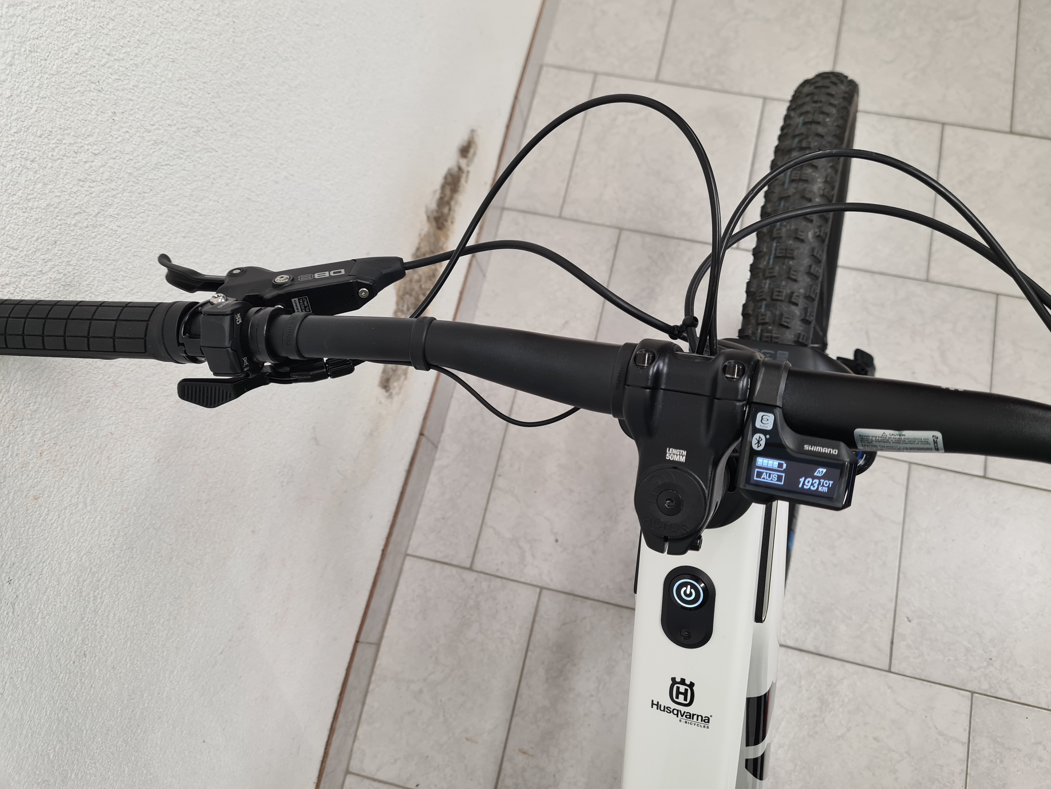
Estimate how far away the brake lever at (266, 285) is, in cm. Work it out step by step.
Edges: (166, 275), (403, 278)
Real size ≈ 13.6 cm
Apparent size = sqrt((403 - 166)^2 + (278 - 275)^2) = 237 px
Focal length ≈ 790 px
Distance = focal length * real size / apparent size = 790 * 13.6 / 237 = 45.3 cm
